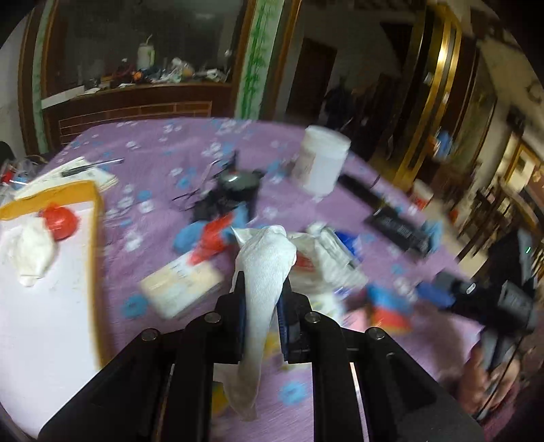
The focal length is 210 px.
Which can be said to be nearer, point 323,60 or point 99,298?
point 99,298

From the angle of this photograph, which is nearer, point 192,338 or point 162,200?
point 192,338

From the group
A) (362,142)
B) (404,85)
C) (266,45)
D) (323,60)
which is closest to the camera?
(266,45)

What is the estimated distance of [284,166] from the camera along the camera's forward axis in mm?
441

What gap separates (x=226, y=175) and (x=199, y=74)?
3.475 feet

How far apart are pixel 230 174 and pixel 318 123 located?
180.75 inches

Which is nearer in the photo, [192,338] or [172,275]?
[192,338]

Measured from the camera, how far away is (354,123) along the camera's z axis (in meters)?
2.932

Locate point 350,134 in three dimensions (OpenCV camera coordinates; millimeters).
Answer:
(1464, -1450, 3009)

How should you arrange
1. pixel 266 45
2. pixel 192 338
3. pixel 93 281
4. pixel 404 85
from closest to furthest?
1. pixel 192 338
2. pixel 93 281
3. pixel 266 45
4. pixel 404 85

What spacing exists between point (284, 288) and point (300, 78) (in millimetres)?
4997

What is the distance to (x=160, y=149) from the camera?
0.402m

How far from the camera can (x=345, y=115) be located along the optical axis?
269.0 centimetres

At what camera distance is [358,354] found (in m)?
0.061

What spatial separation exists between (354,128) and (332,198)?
332.7 cm

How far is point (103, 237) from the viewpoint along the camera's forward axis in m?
0.198

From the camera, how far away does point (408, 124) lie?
4.994 feet

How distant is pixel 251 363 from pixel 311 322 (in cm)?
3.5

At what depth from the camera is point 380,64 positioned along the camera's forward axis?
3.168 meters

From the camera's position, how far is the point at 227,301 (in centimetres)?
9.0

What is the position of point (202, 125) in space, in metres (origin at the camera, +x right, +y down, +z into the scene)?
(-0.166, -0.277, 0.537)

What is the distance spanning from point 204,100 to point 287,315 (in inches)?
46.96

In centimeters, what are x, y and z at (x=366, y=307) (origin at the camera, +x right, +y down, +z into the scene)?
(10.2, 8.3, 17.3)
